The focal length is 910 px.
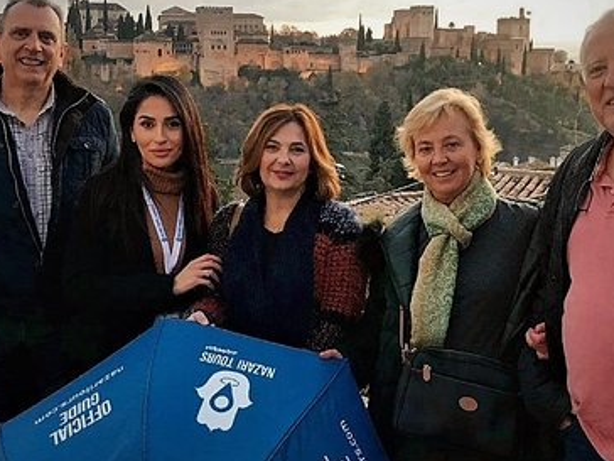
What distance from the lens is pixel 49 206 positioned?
2507 millimetres

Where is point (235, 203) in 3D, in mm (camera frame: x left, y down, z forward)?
(178, -67, 2283)

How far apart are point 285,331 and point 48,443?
0.61m

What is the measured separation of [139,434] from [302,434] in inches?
11.3

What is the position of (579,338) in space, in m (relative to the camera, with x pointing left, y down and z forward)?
(-0.51, 0.20, 1.70)

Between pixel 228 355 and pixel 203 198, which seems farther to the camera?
pixel 203 198

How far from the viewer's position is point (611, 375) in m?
1.66

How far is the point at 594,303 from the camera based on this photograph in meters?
1.67

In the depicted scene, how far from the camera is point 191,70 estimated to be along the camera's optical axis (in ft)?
249

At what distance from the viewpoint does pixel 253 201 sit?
2.22m

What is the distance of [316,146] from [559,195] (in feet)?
2.00

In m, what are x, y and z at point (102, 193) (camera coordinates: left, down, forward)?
(0.51, -0.09, 2.30)

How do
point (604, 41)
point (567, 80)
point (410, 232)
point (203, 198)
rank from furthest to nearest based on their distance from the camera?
1. point (567, 80)
2. point (203, 198)
3. point (410, 232)
4. point (604, 41)

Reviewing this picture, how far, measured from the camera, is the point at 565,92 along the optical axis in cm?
7505

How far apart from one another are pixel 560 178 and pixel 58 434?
1.09 meters

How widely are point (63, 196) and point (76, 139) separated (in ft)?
0.56

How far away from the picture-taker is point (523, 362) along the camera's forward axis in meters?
1.83

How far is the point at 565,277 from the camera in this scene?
178 cm

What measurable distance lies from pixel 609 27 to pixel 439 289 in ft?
2.01

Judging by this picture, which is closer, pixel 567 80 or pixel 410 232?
pixel 410 232

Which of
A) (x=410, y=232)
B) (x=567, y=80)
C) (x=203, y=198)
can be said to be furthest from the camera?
(x=567, y=80)

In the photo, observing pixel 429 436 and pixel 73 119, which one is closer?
pixel 429 436

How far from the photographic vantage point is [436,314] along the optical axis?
1897 millimetres
